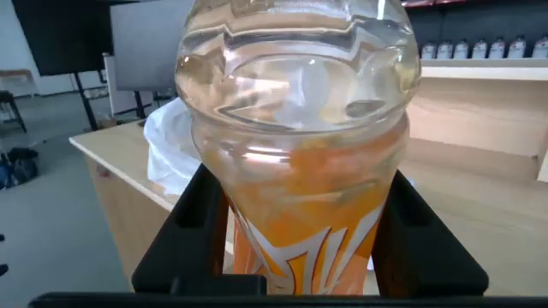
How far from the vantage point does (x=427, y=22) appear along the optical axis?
178.7cm

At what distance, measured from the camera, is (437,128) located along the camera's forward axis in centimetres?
60.3

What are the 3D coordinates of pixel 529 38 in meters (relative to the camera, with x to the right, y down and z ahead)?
(1.369, -0.617, 1.467)

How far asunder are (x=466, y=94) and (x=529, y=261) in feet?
1.159

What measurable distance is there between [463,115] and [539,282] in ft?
1.224

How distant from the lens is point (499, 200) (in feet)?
1.312

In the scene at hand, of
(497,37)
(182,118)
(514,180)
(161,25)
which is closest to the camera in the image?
(514,180)

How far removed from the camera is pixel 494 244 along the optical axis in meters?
0.327

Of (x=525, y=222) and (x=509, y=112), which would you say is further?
(x=509, y=112)

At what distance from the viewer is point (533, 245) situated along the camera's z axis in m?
0.319

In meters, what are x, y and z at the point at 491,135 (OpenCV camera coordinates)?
(0.430, -0.037, 0.539)

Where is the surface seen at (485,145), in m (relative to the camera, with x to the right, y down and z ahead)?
(0.426, -0.019, 0.550)

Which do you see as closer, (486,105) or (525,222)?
(525,222)

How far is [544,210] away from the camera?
1.217 ft

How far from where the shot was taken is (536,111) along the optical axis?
0.483m

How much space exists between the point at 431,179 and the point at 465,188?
0.049m

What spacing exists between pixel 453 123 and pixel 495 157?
10.3 cm

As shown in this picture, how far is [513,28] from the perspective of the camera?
151.0 cm

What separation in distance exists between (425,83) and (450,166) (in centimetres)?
19.0

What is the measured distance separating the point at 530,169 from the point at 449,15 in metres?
1.662

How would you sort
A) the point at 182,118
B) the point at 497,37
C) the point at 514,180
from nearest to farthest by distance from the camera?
the point at 514,180
the point at 182,118
the point at 497,37

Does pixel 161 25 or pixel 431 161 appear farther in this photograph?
pixel 161 25

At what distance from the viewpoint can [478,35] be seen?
63.62 inches
